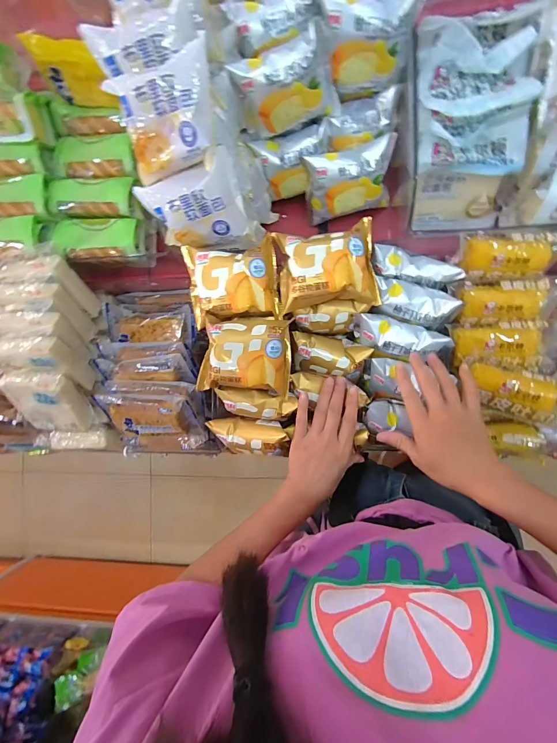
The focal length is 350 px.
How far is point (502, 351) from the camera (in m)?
0.434
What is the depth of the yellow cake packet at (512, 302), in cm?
44.4
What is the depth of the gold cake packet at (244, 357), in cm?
43.7
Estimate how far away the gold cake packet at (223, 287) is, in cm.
44.8
